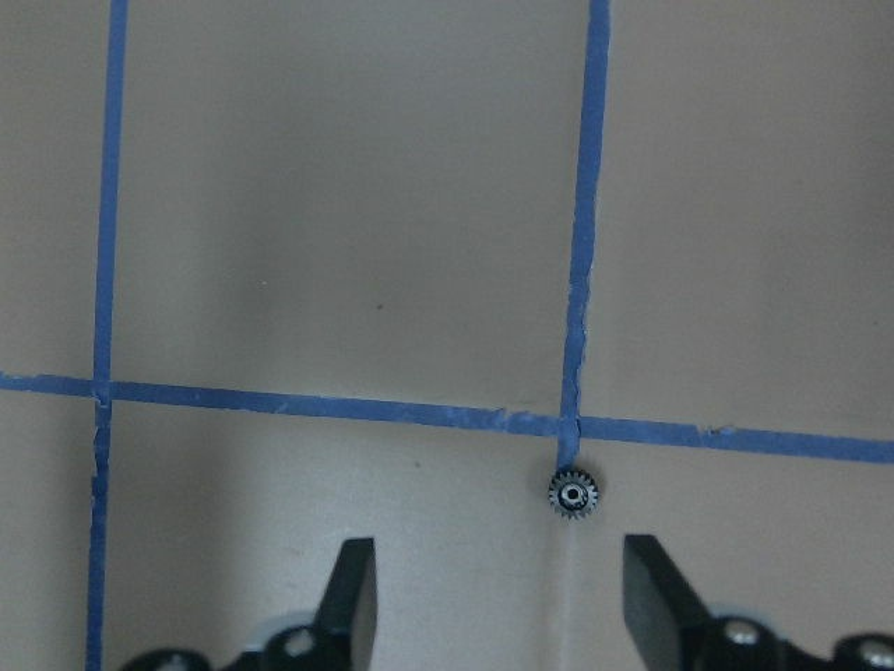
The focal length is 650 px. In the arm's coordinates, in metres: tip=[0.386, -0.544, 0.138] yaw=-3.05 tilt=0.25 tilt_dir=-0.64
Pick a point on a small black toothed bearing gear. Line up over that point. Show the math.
Small black toothed bearing gear: pixel (573, 488)
Spot straight below the gripper: (535, 475)
Gap right in the image ~ 0.018 m
Gap up in the image ~ -0.005 m
Image right, in the arm's axes = (cos(yaw), sin(yaw)) = (cos(-3.05), sin(-3.05)) = (-0.996, -0.091)
Image up, in the arm's axes = (-sin(yaw), cos(yaw)) = (0.091, -0.996)
Move = gap right * image right + gap up * image up = 0.018 * (-0.996, -0.091) + (-0.005) * (0.091, -0.996) = (-0.018, 0.003) m
Target = tip + move = (0.386, -0.544) + (-0.018, 0.003) = (0.368, -0.541) m
Distance to move = sqrt((-0.018)**2 + 0.003**2) = 0.018 m
Lined up before the move (within 0.02 m)? 0.018 < 0.02, so yes
